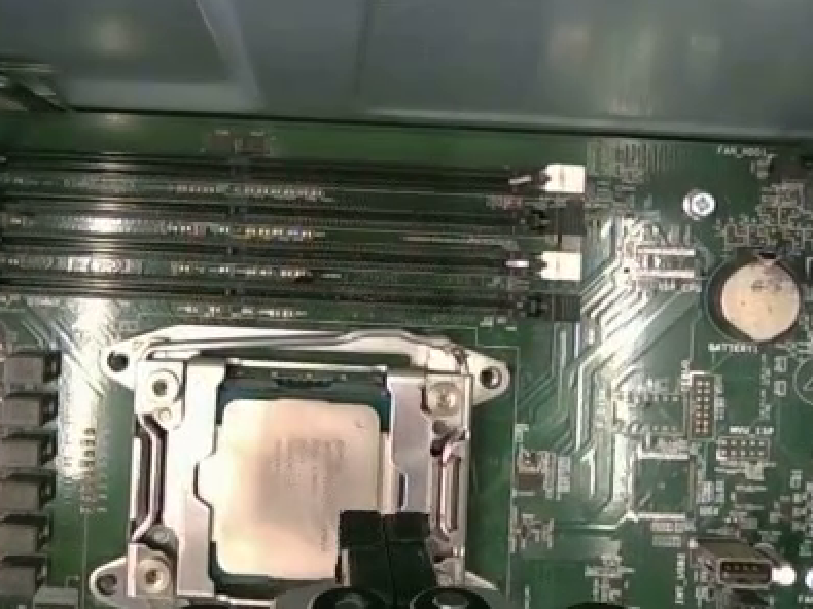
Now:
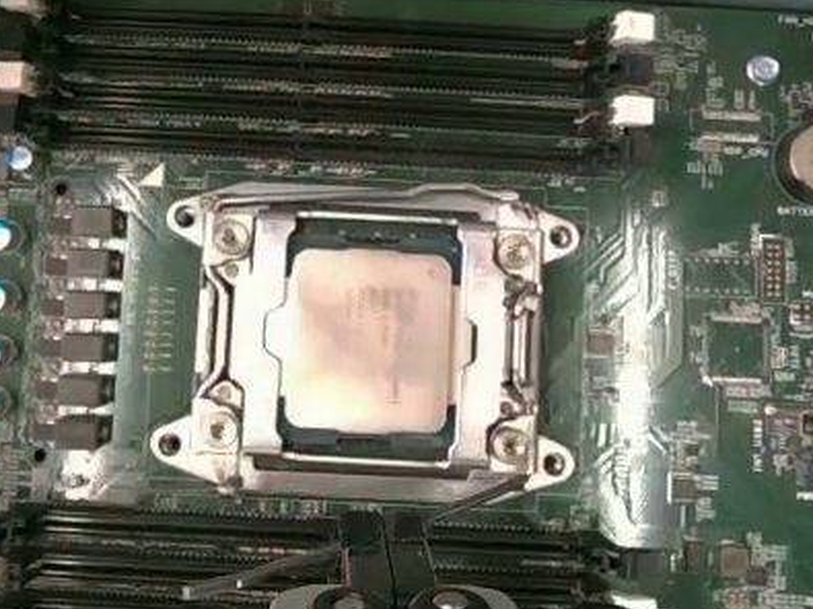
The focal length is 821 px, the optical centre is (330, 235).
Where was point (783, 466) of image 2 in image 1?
[704, 597]
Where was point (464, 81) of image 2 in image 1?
[395, 222]
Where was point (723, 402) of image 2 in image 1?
[648, 537]
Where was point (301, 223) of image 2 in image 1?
[232, 370]
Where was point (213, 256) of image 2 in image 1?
[144, 404]
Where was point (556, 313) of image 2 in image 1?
[485, 454]
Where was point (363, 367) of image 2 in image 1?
[292, 514]
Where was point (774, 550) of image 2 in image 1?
out of view
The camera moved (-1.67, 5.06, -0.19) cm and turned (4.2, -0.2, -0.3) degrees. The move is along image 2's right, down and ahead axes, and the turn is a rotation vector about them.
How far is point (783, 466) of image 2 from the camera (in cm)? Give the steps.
Match in image 1: (704, 597)
Lens distortion: small
Without the rotation = (704, 597) rotated by (-4.2, 0.2, 0.3) degrees = (719, 674)
Shift in y = 674 - 466 = 208 px
Pixels from centre = 674 - 235 = 439 px
Depth = (focal length · move down - pixels from centre · move ahead) / shift = (821 · 5.06 - 439 · (-0.19)) / 208 = (4154.26 - (-83.41)) / 208 = 4237.67 / 208 = 20.4 cm
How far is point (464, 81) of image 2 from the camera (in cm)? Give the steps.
Match in image 1: (395, 222)
Lens distortion: small
Without the rotation = (395, 222) rotated by (-4.2, 0.2, 0.3) degrees = (398, 283)
Shift in y = 283 - 81 = 202 px
Pixels from centre = 283 - 235 = 48 px
Depth = (focal length · move down - pixels from centre · move ahead) / shift = (821 · 5.06 - 48 · (-0.19)) / 202 = (4154.26 - (-9.12)) / 202 = 4163.38 / 202 = 20.6 cm
